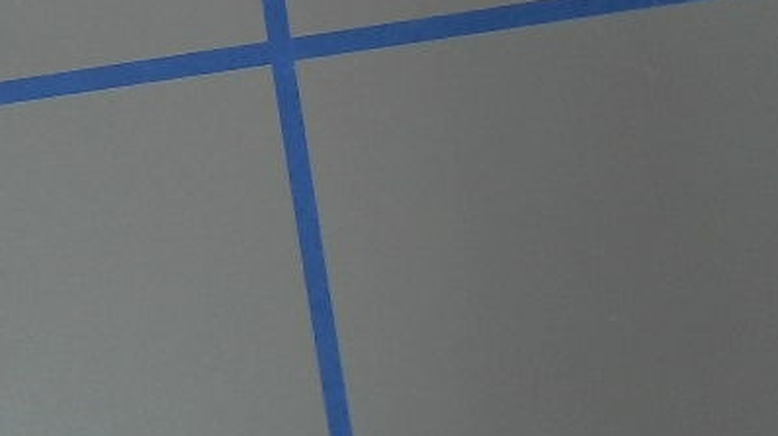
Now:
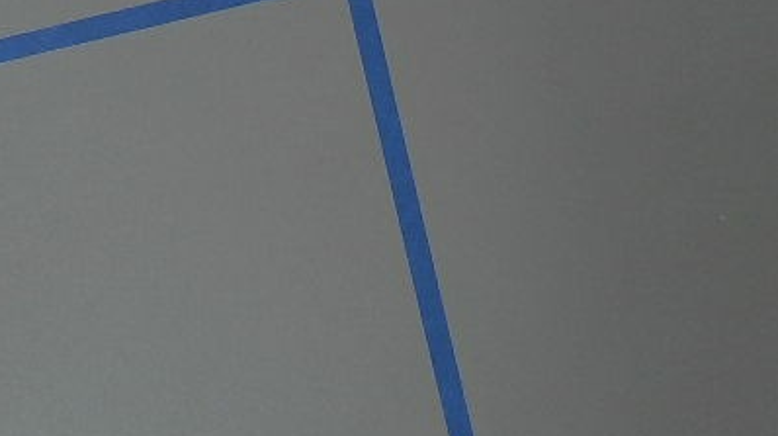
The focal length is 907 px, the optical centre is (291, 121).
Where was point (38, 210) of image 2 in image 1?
out of view
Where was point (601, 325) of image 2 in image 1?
[486, 404]
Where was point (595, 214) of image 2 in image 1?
[489, 301]
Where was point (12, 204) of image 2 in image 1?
out of view
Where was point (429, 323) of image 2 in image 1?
[327, 390]
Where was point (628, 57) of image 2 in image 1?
[533, 158]
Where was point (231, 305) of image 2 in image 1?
[143, 361]
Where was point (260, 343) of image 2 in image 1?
[168, 397]
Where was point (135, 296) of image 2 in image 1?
[52, 345]
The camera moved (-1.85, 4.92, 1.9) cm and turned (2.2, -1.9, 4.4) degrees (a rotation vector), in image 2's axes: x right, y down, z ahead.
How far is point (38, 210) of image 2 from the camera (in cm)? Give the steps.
In image 1: out of view, so can't triangulate
Depth: about 39.0 cm
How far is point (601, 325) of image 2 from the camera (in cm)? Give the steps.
In image 1: (486, 404)
Lens distortion: small
Corrected for the turn = (486, 404) rotated by (-2.2, 1.9, -4.4) degrees = (543, 428)
Disparity in y = 428 - 325 = 103 px
Pixels from centre = 428 - 121 = 307 px
Depth = (focal length * move down - pixels from centre * move ahead) / disparity = (907 * 4.92 - 307 * 1.9) / 103 = (4462.44 - 583.3) / 103 = 3879.14 / 103 = 37.7 cm
